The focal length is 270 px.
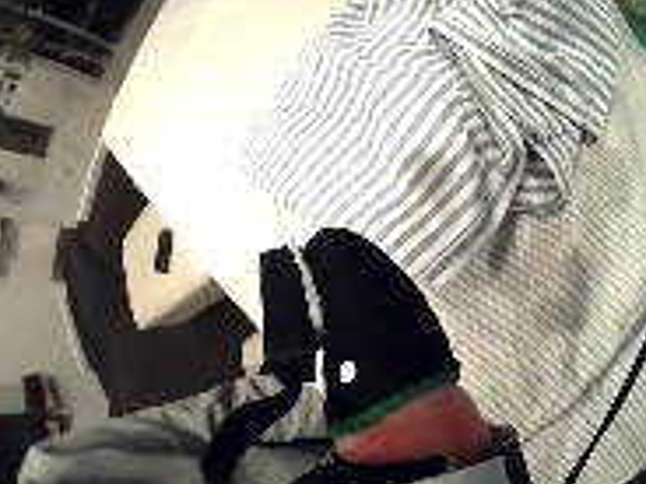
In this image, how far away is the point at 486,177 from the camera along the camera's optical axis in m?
0.164

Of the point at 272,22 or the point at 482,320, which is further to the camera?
the point at 272,22

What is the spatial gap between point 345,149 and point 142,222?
1.115m

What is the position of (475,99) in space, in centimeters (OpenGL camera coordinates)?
(11.0, 9.5, -16.5)

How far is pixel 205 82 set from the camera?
1.137 ft

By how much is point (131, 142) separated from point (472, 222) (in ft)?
1.992

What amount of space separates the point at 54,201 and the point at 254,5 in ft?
11.299

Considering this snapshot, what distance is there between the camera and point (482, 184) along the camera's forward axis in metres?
0.162

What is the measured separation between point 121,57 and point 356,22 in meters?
0.950

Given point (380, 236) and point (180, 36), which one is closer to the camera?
point (380, 236)

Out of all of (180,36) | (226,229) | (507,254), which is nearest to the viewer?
(507,254)

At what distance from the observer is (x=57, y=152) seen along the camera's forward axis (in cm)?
189.4

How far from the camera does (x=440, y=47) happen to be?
0.175 m

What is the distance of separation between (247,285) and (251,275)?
12 millimetres

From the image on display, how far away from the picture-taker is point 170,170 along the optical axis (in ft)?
1.186

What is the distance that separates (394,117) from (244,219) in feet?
0.572

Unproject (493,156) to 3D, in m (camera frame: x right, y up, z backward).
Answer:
(0.112, 0.053, -0.159)

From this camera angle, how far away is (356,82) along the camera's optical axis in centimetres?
21.0

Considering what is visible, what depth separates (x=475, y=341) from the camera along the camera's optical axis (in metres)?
0.167

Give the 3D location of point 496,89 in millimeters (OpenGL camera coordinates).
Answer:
(119, 97, -150)

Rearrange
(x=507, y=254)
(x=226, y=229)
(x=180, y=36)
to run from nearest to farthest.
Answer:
(x=507, y=254)
(x=226, y=229)
(x=180, y=36)

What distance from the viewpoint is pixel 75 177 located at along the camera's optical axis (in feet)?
7.253
